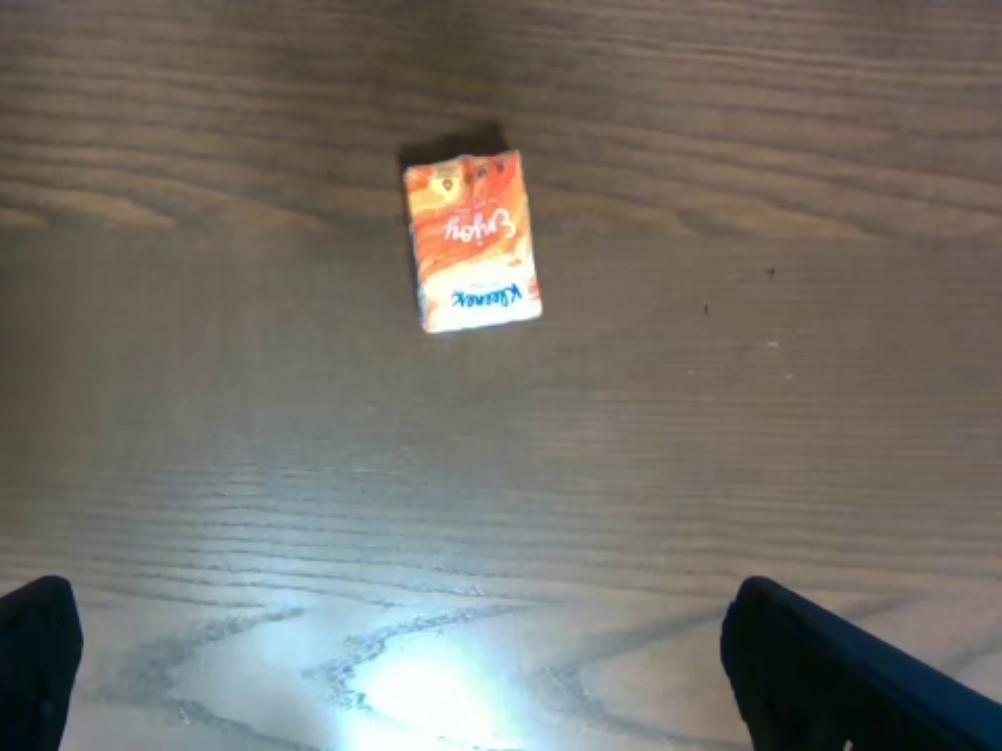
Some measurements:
What's the orange packet's width? Answer: 2.0 in.
Next: overall length of the orange packet. Answer: 2.9 in.
Give me the range from the camera to the orange packet. Answer: 11.6 in.
